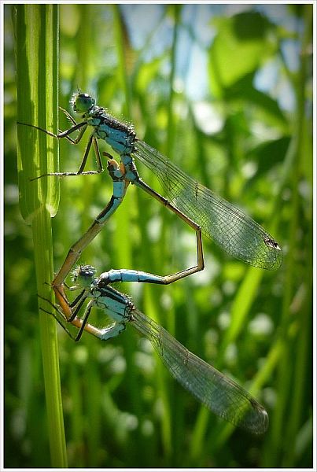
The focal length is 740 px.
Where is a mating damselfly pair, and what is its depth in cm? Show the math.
Pixel: (196, 218)
Edges: (87, 95), (252, 430)
Size in the image = √((252 − 87)² + (430 − 95)²) = 373 px
Real size ≈ 4.0 cm
Depth = focal length × real size ÷ size in the image = 740 × 4.0 ÷ 373 = 7.9 cm
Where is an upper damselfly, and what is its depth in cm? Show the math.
Pixel: (172, 184)
Edges: (28, 125), (278, 264)
Size in the image = √((278 − 28)² + (264 − 125)²) = 286 px
Real size ≈ 3.0 cm
Depth = focal length × real size ÷ size in the image = 740 × 3.0 ÷ 286 = 7.8 cm
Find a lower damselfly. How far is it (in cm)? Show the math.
Pixel: (162, 344)
Edges: (74, 281), (266, 427)
Size in the image = √((266 − 74)² + (427 − 281)²) = 241 px
Real size ≈ 2.6 cm
Depth = focal length × real size ÷ size in the image = 740 × 2.6 ÷ 241 = 8.0 cm
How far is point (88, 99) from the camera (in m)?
0.067
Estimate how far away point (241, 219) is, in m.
0.081
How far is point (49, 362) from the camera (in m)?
0.063
